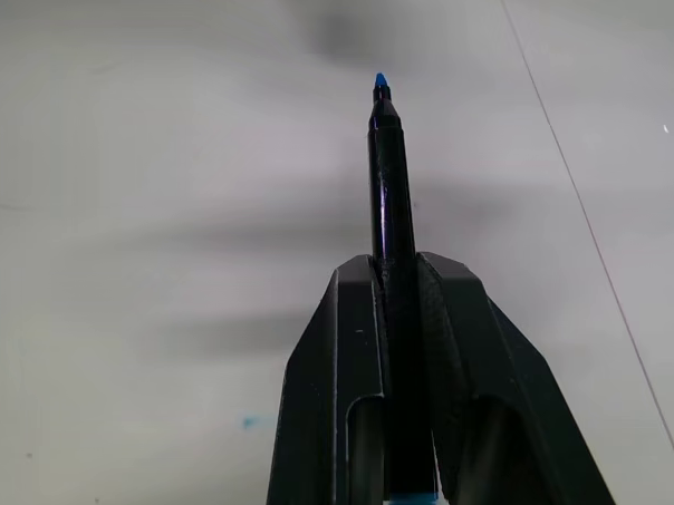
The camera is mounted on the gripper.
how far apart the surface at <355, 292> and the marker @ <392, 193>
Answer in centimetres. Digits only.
3.3
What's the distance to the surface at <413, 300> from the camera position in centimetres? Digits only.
8.6
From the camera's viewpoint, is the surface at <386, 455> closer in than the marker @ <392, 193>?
yes
